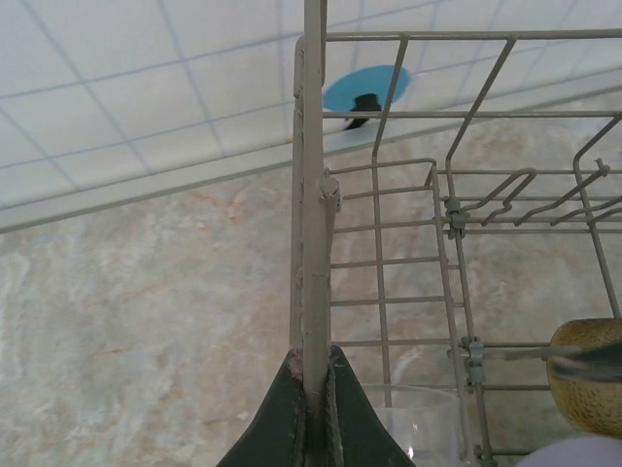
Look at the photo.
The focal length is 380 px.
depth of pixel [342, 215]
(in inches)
13.9
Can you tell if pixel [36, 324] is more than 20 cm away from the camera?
yep
